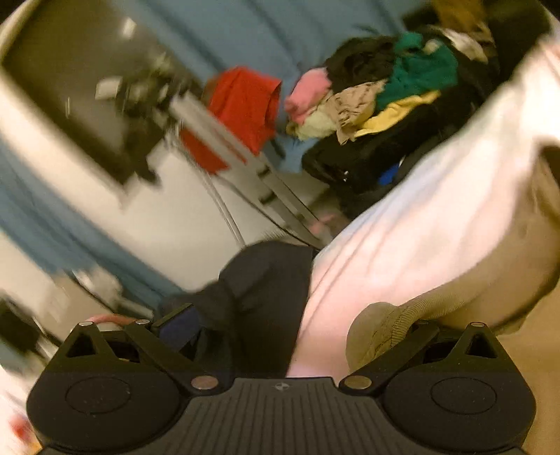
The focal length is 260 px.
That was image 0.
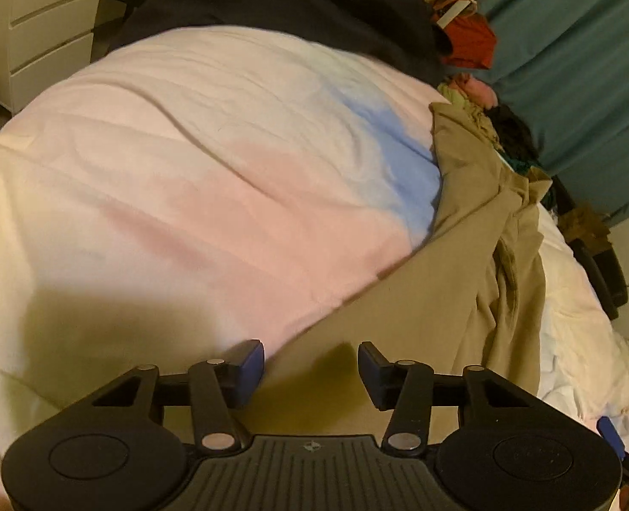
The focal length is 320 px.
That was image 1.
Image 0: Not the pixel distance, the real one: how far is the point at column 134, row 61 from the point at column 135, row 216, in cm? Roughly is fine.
82
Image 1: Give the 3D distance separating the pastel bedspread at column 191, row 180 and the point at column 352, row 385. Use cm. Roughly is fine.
16
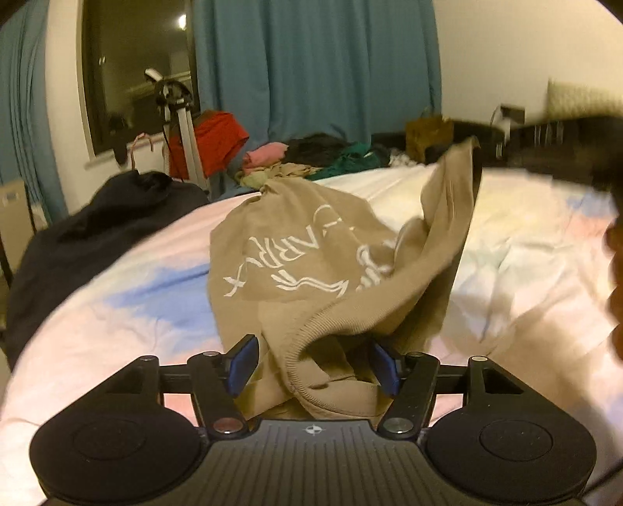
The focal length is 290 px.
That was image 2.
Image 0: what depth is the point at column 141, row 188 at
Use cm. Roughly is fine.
114
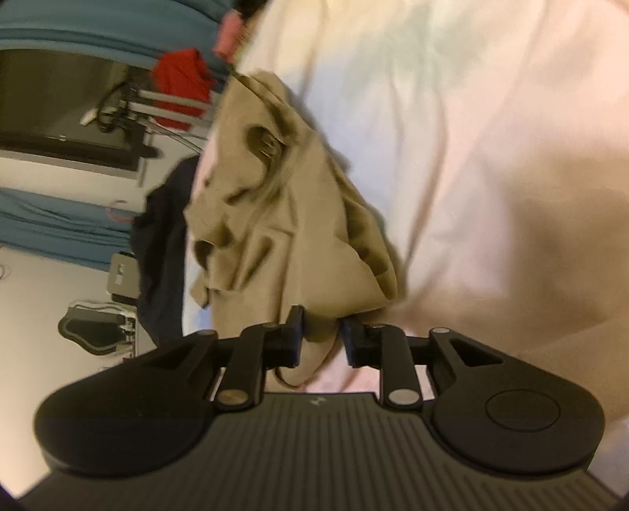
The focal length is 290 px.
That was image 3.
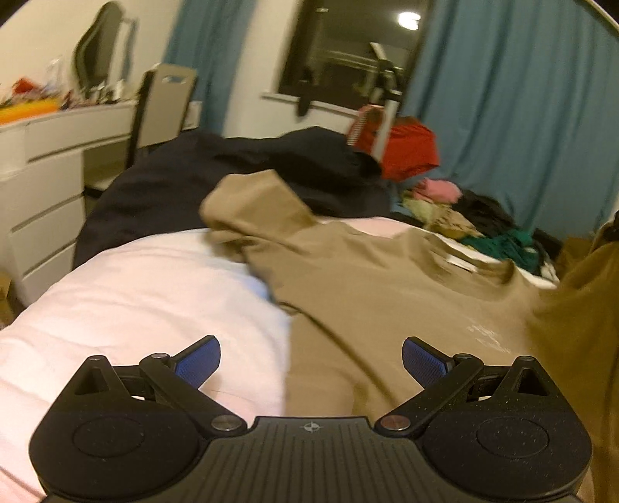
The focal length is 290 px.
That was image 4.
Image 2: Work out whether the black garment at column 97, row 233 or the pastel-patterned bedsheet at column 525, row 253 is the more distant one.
black garment
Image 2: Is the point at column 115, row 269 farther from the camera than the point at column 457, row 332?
Yes.
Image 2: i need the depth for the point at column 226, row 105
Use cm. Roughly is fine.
126
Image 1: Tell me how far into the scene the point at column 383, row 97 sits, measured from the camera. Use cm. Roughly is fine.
38
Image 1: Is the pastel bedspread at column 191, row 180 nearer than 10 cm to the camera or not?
No.
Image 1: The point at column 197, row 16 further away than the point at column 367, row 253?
Yes.
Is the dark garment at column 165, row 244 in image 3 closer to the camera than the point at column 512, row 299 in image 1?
No.
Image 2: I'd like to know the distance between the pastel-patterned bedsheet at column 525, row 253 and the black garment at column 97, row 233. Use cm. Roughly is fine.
68
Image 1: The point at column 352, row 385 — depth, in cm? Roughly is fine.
17
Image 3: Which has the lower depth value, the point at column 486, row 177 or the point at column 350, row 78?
point at column 486, row 177
